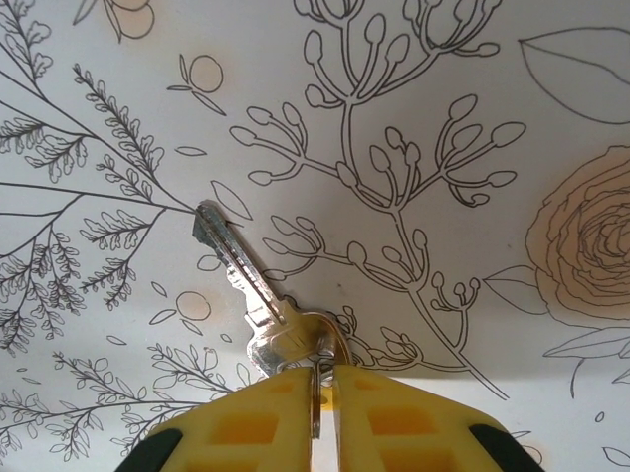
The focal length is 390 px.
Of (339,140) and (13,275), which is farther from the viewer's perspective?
(13,275)

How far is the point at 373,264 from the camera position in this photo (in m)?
0.086

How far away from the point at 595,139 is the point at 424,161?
3.0 cm

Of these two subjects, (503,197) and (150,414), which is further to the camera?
(150,414)

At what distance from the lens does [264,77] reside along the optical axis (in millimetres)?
74

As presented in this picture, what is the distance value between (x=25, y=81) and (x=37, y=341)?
72mm

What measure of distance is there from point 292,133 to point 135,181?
1.48 inches

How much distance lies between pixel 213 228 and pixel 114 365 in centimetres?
5.6

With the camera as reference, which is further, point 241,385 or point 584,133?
point 241,385

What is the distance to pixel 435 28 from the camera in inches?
2.61

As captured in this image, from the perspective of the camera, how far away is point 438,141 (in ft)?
0.242

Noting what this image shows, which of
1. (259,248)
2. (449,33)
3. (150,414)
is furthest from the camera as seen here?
(150,414)

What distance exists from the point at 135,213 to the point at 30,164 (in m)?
0.027

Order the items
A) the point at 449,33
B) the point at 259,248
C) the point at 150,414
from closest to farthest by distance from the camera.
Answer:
the point at 449,33 → the point at 259,248 → the point at 150,414

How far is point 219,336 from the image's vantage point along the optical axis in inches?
3.96

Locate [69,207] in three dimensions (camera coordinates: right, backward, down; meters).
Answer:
(-0.058, -0.092, -0.007)

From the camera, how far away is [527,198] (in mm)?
75

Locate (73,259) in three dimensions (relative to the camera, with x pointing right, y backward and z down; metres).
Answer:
(-0.061, -0.098, 0.006)

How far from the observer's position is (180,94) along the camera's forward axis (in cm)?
7.7

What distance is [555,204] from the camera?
0.246ft

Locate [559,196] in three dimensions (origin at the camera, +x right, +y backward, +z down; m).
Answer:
(0.048, -0.074, -0.008)

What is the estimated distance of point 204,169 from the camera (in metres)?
0.083

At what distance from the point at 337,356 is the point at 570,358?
0.177 ft
